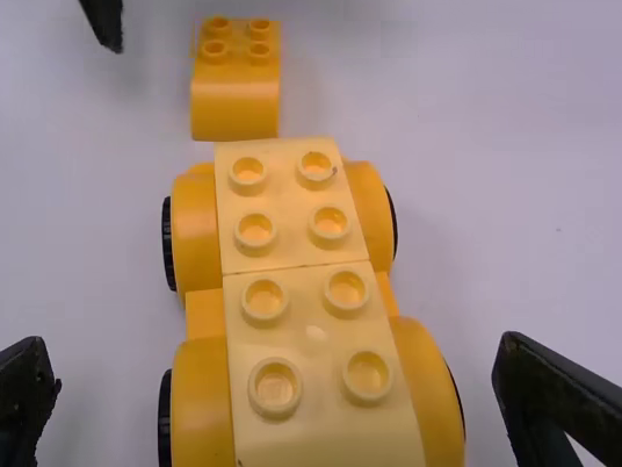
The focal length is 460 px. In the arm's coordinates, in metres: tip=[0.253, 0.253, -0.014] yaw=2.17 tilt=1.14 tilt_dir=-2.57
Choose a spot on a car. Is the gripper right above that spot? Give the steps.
Car: pixel (298, 306)
Where the gripper would land: (273, 360)
Offset right in the image ≈ 0.005 m
Offset up in the image ≈ 0.007 m
Image right, in the arm's axes = (cos(yaw), sin(yaw)) = (cos(2.17), sin(2.17)) = (-0.564, 0.826)
Image up, in the arm's axes = (-sin(yaw), cos(yaw)) = (-0.826, -0.564)
Move = offset right * image right + offset up * image up = 0.005 * (-0.564, 0.826) + 0.007 * (-0.826, -0.564) = (-0.009, 0.000) m
New position = tip + move = (0.253, 0.253) + (-0.009, 0.000) = (0.244, 0.253) m
Distance to move = sqrt((-0.009)^2 + 0.000^2) = 0.009 m
Lined up (within 0.02 m)? 0.009 < 0.02, so yes
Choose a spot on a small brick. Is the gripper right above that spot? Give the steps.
Small brick: pixel (236, 84)
Where the gripper would land: (273, 360)
Offset right in the image ≈ -0.012 m
Offset up in the image ≈ 0.096 m
Image right, in the arm's axes = (cos(yaw), sin(yaw)) = (cos(2.17), sin(2.17)) = (-0.564, 0.826)
Image up, in the arm's axes = (-sin(yaw), cos(yaw)) = (-0.826, -0.564)
Move = offset right * image right + offset up * image up = -0.012 * (-0.564, 0.826) + 0.096 * (-0.826, -0.564) = (-0.073, -0.064) m
New position = tip + move = (0.253, 0.253) + (-0.073, -0.064) = (0.180, 0.189) m
Distance to move = sqrt((-0.073)^2 + (-0.064)^2) = 0.097 m
Lined up (within 0.02 m)? 0.097 >= 0.02, so no
